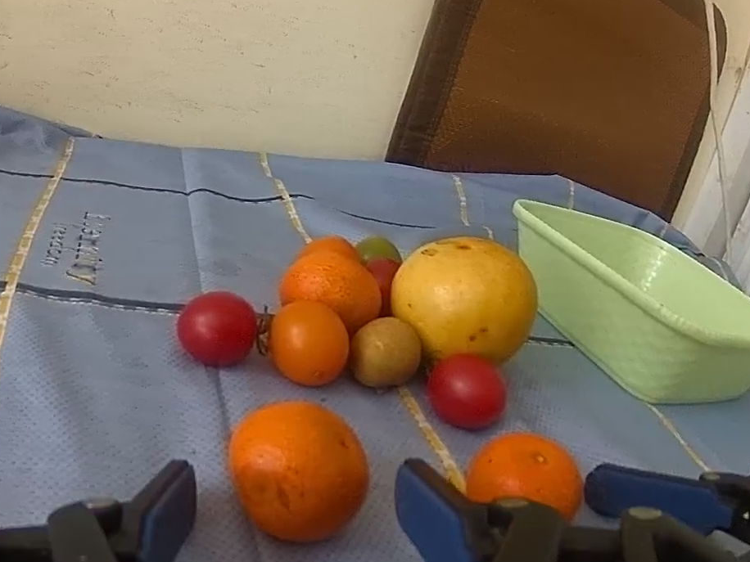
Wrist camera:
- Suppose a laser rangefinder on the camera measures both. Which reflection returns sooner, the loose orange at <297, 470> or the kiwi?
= the loose orange
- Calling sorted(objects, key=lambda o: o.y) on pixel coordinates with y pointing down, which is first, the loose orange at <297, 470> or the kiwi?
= the kiwi
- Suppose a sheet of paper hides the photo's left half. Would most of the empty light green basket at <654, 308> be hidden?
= no
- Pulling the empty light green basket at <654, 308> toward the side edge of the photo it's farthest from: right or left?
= left
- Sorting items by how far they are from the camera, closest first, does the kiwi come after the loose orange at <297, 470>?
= yes
